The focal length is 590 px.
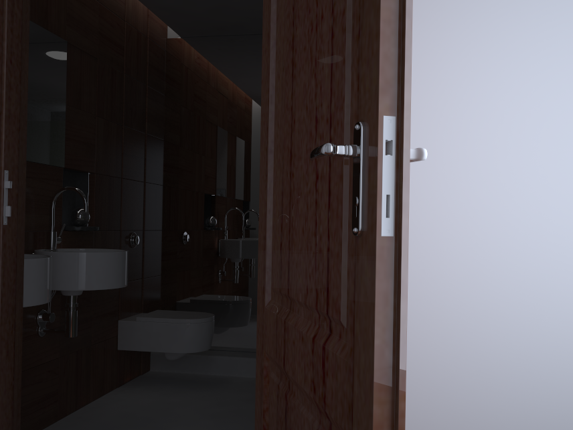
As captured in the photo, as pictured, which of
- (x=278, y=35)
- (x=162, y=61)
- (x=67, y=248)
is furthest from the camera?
(x=162, y=61)

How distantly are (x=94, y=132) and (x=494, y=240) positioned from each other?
2.57 meters

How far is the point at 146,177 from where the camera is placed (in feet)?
13.0

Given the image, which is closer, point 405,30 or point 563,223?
point 405,30

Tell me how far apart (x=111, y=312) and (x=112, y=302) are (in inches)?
2.3

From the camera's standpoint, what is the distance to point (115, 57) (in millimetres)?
3523

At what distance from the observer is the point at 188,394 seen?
11.5ft

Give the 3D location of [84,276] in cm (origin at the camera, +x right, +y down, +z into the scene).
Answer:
(-88, 27, 260)

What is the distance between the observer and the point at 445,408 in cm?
129

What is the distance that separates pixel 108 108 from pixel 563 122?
2.75m

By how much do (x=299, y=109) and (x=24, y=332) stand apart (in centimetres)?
219

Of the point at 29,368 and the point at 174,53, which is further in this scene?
the point at 174,53

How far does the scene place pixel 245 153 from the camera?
4109 mm

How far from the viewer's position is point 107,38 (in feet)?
11.2

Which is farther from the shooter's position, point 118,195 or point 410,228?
point 118,195

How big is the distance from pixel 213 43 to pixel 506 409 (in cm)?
347

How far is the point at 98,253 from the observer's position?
2.63 meters

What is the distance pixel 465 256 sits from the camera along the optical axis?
129cm

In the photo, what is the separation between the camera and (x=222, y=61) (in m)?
4.16

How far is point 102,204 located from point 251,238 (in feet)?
3.55

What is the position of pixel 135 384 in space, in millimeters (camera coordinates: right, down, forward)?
(-939, 1052, 3693)

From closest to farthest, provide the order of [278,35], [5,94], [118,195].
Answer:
[278,35], [5,94], [118,195]

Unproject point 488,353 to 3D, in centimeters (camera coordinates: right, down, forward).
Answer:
(44, 30, 128)
